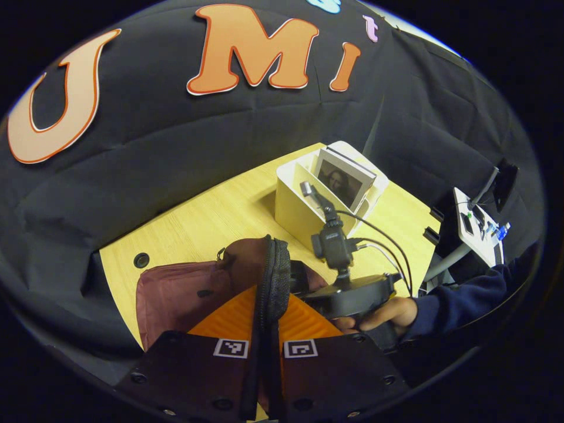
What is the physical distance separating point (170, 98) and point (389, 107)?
117.5 centimetres

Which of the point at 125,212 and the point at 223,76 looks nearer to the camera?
the point at 223,76

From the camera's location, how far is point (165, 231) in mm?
504

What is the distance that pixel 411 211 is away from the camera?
662 millimetres

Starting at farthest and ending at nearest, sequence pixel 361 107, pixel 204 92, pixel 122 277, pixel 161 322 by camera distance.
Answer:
pixel 361 107 → pixel 122 277 → pixel 204 92 → pixel 161 322

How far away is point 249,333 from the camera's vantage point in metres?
0.075

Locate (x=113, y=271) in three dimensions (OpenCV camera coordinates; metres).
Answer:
(-0.505, 0.208, 0.368)

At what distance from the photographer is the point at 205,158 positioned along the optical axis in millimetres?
479

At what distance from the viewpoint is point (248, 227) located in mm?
555

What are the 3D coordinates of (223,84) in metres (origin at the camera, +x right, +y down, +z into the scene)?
(-0.119, -0.323, 0.315)

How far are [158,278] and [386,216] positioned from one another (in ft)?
2.471

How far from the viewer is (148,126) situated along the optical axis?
0.911 ft

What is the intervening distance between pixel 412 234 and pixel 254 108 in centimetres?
71.4

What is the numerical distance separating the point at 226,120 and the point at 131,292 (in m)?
0.592

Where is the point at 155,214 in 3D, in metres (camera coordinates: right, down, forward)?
(-0.409, 0.008, 0.515)

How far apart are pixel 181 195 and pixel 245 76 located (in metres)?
0.440

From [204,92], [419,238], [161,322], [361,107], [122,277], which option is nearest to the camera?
[161,322]

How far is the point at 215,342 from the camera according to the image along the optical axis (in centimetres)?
5.9

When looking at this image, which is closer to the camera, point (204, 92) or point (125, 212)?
point (204, 92)

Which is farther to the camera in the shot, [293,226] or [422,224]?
[422,224]

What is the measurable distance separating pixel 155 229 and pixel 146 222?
0.175ft

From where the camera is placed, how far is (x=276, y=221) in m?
0.583

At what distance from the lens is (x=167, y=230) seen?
508 mm
